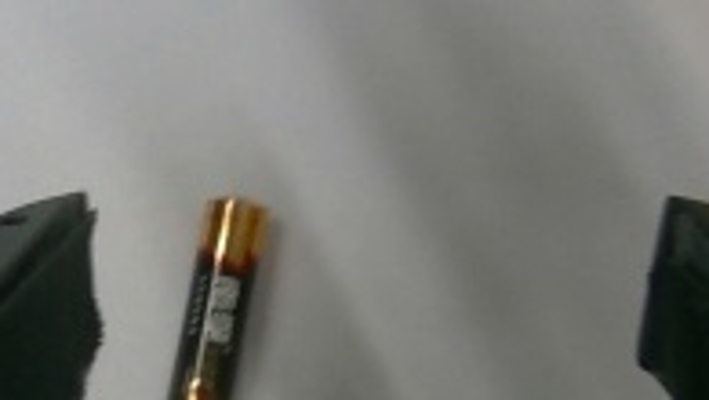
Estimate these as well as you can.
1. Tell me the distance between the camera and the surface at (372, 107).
I'd say 19.6 cm.
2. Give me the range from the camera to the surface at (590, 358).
The surface at (590, 358) sits about 19.2 cm away.
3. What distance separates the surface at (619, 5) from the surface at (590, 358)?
Just about 9.0 cm.
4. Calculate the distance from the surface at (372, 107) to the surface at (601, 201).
About 6.1 cm.
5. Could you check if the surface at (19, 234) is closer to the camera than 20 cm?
yes
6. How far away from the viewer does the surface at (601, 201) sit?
Approximately 20.0 cm.
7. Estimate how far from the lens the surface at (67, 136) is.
It's 18.4 cm away.
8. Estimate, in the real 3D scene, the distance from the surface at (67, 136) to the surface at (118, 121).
Best guess: 1.3 cm.
